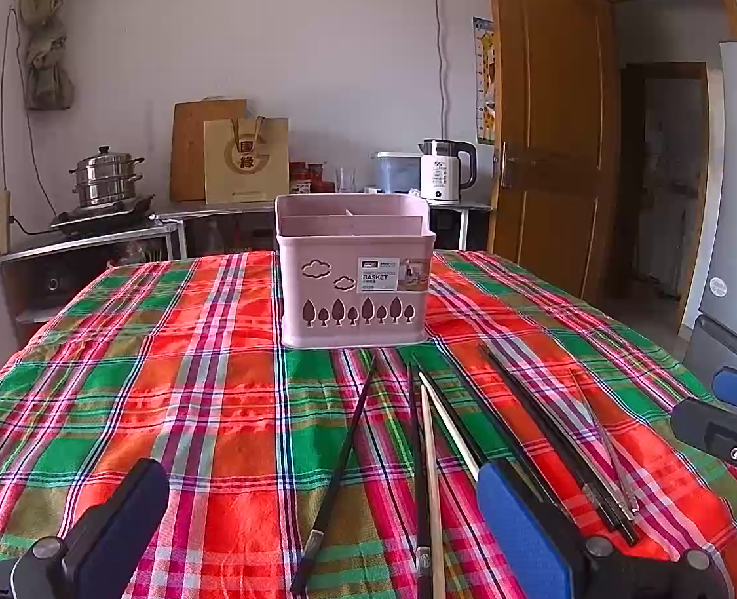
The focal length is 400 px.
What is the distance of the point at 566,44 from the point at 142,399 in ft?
6.368

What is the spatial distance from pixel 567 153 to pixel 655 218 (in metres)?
2.289

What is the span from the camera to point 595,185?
1652 millimetres

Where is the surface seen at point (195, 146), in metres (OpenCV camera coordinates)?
(-0.695, -0.658, 1.485)

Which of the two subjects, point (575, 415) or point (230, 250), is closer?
point (575, 415)

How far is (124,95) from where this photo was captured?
53.10 inches

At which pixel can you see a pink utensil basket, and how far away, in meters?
[353, 270], 0.368 meters

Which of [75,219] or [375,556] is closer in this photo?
[375,556]

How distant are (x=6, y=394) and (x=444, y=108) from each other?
192.1cm

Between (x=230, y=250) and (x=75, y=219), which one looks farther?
(x=230, y=250)

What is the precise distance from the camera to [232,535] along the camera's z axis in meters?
0.178

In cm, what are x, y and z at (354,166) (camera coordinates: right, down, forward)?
(-5.1, -59.2, 172.9)

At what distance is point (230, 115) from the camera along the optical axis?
1488 mm

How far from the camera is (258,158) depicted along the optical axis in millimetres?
1373

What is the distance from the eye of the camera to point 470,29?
1.623m

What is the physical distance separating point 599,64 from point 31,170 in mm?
2542

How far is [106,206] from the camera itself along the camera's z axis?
1154 mm

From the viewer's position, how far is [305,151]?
65.18 inches

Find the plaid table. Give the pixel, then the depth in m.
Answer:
[172, 414], 0.268 m
